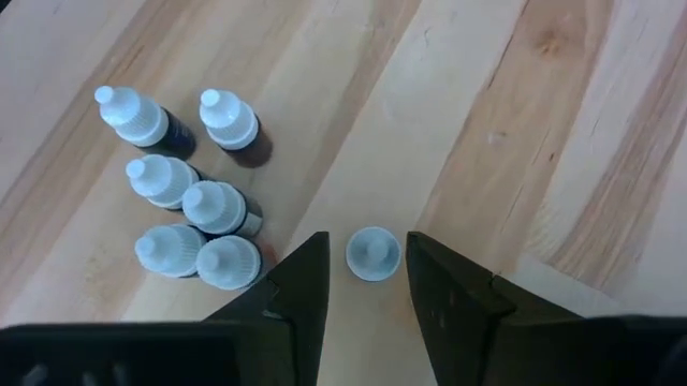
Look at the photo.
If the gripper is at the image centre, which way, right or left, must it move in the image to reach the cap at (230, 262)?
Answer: left
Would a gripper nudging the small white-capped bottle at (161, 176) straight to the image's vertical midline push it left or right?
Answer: right
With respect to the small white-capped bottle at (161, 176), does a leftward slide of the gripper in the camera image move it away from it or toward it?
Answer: toward it
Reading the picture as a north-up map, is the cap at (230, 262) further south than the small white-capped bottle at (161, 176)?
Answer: yes
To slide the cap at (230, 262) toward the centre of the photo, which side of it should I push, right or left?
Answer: left
